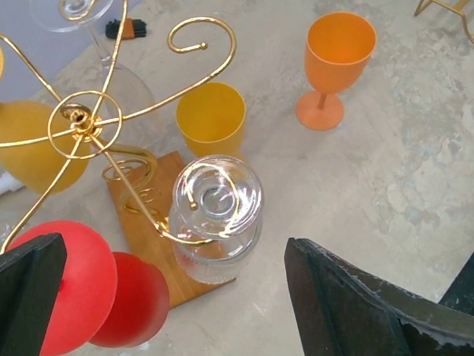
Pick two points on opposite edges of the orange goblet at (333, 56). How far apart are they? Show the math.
Actual span ≈ 18.0 cm
Edges: (303, 124), (352, 14)
Span in the image = √((352 - 303)² + (124 - 14)²) = 120 px
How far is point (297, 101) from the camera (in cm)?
63.7
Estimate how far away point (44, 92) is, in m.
0.708
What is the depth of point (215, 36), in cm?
71.1
